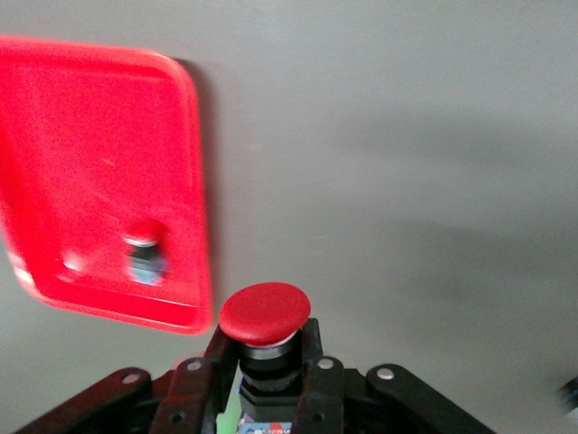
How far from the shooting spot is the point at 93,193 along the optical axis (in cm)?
41.1

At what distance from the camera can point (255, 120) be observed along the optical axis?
333 mm

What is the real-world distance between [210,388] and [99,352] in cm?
55.7

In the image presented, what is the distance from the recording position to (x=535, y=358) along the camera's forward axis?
1.302 feet

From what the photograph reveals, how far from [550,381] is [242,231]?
0.399 meters

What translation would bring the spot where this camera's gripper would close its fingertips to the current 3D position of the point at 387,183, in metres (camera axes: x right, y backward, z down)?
(0.103, -0.173, -0.098)

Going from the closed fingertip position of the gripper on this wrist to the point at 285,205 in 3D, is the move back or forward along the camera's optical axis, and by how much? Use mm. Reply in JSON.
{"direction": "forward", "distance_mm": 205}

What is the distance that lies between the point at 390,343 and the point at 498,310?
0.415 feet

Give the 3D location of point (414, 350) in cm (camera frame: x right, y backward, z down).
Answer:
(15.0, -42.7, 15.8)

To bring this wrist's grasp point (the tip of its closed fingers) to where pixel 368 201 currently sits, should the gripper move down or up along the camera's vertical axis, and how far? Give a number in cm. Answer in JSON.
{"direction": "up", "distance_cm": 8.2}

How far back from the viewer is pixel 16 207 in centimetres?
42.3

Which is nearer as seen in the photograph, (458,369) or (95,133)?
(95,133)

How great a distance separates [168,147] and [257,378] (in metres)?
0.287

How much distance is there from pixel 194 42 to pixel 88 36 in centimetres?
10.7

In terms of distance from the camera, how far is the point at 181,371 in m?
0.115

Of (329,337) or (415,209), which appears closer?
(415,209)

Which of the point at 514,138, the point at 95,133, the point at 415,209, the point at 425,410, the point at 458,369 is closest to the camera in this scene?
the point at 425,410

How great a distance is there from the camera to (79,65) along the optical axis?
1.094 ft

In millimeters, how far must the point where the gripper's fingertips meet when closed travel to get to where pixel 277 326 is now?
42

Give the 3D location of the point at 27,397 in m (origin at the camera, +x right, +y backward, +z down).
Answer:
(-0.515, -0.678, 0.343)

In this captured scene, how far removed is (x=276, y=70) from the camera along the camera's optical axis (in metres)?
0.308

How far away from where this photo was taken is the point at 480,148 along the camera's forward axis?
1.002 ft

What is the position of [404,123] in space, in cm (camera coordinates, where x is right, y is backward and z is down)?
(9.9, -30.8, -8.6)

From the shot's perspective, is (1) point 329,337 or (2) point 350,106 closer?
(2) point 350,106

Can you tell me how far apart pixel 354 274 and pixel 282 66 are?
228 millimetres

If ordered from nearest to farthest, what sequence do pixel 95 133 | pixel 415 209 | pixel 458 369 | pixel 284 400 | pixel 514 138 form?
pixel 284 400 → pixel 514 138 → pixel 415 209 → pixel 95 133 → pixel 458 369

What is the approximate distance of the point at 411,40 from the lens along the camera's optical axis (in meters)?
0.278
